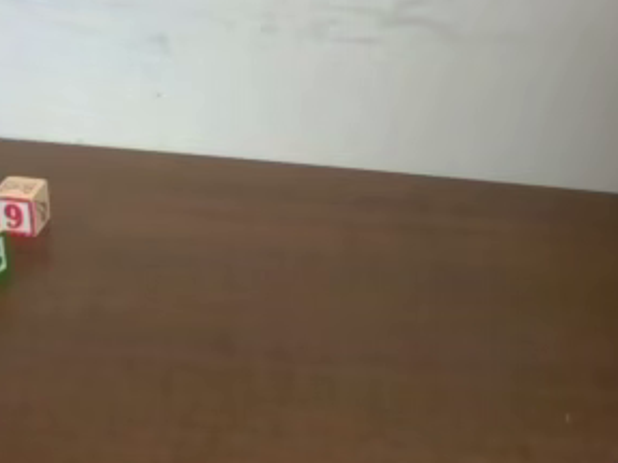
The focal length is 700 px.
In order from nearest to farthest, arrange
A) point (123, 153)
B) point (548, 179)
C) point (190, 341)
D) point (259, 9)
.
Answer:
point (190, 341), point (259, 9), point (123, 153), point (548, 179)

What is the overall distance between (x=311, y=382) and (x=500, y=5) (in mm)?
362

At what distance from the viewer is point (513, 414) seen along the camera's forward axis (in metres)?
0.374

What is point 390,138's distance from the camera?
0.627 m

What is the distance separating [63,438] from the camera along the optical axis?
1.032ft

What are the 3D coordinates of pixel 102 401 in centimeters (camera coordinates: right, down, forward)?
(-10.3, 8.5, 33.9)

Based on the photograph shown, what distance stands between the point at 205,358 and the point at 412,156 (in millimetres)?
326

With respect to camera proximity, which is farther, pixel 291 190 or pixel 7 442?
pixel 291 190

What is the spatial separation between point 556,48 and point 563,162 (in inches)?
4.16

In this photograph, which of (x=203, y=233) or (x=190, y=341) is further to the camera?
(x=203, y=233)

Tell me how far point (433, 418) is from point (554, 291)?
0.572 feet

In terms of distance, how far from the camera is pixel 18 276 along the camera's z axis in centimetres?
42.3

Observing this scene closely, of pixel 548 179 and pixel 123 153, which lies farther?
pixel 548 179

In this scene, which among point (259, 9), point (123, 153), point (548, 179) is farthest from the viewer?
point (548, 179)

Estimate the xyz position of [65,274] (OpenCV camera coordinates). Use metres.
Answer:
(-0.154, 0.027, 0.432)

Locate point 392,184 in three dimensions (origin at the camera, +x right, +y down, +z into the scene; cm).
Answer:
(7.2, -4.1, 61.7)

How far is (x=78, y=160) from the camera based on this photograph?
58.4 cm

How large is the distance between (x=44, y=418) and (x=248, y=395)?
0.102 meters

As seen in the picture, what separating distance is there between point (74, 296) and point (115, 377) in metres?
0.079

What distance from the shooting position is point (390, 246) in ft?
1.698

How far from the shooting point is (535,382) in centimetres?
40.1

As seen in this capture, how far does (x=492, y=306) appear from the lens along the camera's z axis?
0.464 m

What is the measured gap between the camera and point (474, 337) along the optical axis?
431mm
